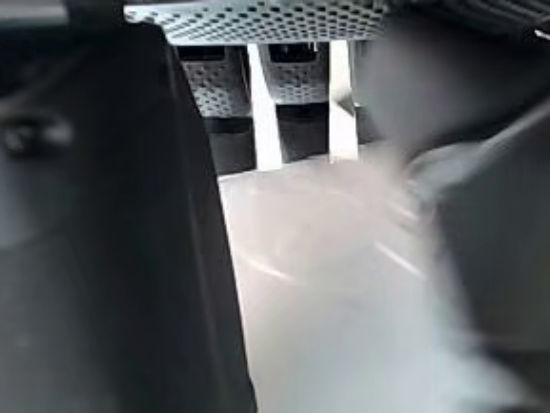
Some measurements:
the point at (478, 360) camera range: 78 millimeters
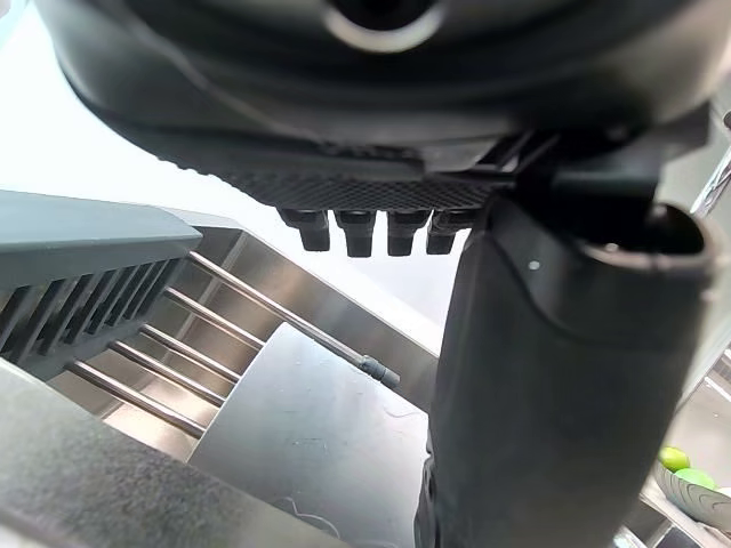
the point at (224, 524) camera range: 72 millimeters
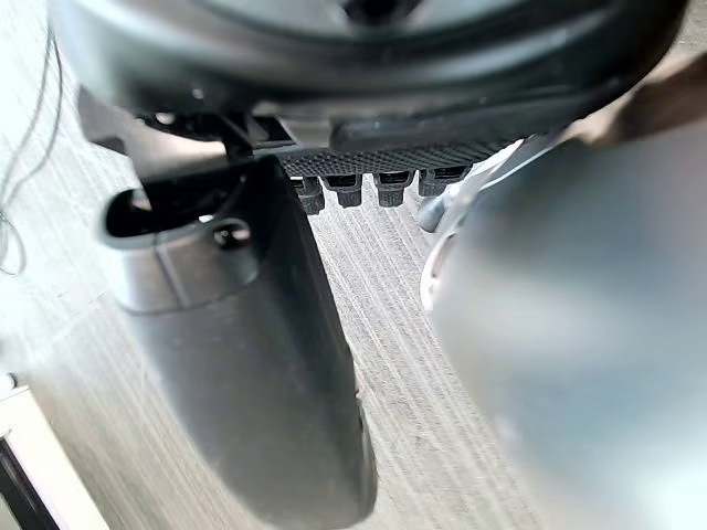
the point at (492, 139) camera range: 63 millimeters
